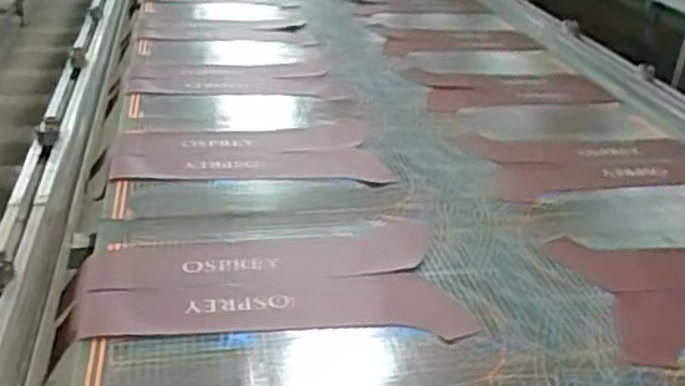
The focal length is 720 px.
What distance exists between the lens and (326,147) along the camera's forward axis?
1194 millimetres

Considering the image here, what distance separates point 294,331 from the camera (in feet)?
2.662

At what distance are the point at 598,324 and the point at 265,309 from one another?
38.8cm

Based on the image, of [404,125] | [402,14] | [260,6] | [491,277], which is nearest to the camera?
[491,277]

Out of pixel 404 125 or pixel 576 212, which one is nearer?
pixel 576 212

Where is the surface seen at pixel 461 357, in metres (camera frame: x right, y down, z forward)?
(0.129, 0.179, 0.785)

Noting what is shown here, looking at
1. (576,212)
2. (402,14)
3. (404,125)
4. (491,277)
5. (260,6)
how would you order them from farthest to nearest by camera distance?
1. (260,6)
2. (402,14)
3. (404,125)
4. (576,212)
5. (491,277)

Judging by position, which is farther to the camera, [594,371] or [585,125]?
[585,125]

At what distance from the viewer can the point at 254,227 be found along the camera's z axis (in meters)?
0.993

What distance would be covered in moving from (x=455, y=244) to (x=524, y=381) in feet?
0.817

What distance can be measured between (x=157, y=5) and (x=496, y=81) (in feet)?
3.887

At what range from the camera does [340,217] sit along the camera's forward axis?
1.036 m

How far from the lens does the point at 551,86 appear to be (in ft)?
4.511

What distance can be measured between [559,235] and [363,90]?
511mm

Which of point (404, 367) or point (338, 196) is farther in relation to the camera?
point (338, 196)

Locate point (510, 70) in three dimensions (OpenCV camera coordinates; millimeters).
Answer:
(338, -247, 1458)

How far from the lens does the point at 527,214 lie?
1038 mm

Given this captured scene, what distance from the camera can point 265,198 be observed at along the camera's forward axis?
3.491ft

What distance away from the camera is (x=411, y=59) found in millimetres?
1524

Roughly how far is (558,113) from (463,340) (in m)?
0.658

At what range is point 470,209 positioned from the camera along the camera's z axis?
104.7 cm

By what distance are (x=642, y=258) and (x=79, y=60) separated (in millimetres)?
1111

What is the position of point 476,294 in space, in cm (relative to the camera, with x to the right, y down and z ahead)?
(16.5, 12.5, 89.4)
